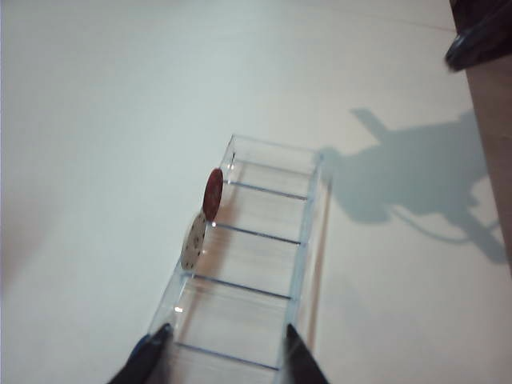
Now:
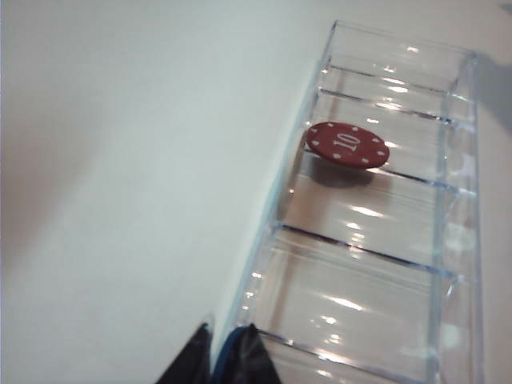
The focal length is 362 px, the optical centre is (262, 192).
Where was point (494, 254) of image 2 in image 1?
[328, 285]
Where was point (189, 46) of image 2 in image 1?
[135, 150]
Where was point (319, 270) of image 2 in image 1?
[215, 302]
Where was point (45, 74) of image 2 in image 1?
[29, 175]
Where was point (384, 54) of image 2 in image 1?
[273, 152]
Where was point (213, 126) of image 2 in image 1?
[149, 208]
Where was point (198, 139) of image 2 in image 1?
[138, 218]
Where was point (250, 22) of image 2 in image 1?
[181, 131]
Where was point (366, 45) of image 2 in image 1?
[261, 146]
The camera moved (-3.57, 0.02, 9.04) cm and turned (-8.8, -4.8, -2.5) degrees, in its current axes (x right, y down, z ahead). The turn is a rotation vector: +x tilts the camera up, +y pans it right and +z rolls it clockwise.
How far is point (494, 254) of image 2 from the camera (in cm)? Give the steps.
Same point in image 1: (328, 285)
Lens distortion: small
With the camera's turn undone = (328, 285) rotated by (8.8, 4.8, 2.5) degrees = (355, 232)
Disparity in x = 355 - 494 = -139 px
Pixels from centre = 355 - 262 = 93 px
Depth = (focal length × move right - pixels from centre × move ahead) / disparity = (362 × (-3.57) - 93 × 9.04) / (-139) = (-1292.34 - 840.72) / (-139) = -2133.06 / (-139) = 15.3 cm
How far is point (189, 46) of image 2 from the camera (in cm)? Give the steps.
Same point in image 1: (135, 150)
Lens distortion: small
With the camera's turn undone = (135, 150) rotated by (8.8, 4.8, 2.5) degrees = (168, 89)
Disparity in y = 89 - 46 = 43 px
Pixels from centre = 89 - 192 = -103 px
Depth = (focal length × move down - pixels from centre × move ahead) / disparity = (362 × 0.02 - (-103) × 9.04) / 43 = (7.24 - (-931.12)) / 43 = 938.36 / 43 = 21.8 cm
